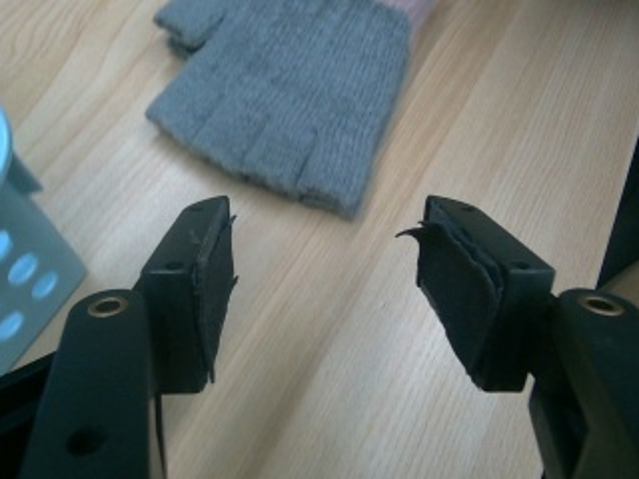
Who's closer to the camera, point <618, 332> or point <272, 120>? point <618, 332>
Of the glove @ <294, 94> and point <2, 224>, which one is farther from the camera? glove @ <294, 94>
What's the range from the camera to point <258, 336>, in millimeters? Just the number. 155
